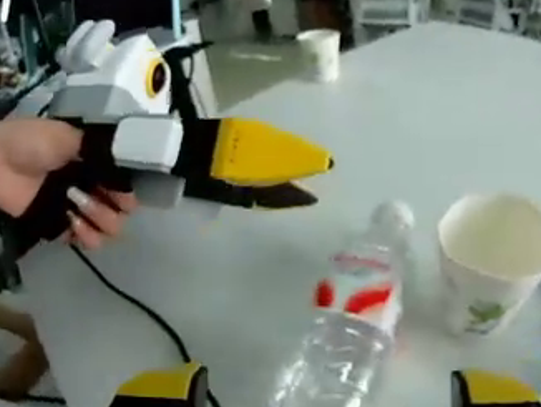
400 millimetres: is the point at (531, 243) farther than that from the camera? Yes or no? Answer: no
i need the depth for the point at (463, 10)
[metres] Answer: 2.225 metres
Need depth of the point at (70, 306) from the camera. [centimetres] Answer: 29.3 centimetres
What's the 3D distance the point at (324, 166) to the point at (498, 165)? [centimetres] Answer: 28.6 centimetres
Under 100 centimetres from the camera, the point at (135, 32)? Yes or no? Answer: yes
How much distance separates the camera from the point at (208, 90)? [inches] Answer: 76.1 inches
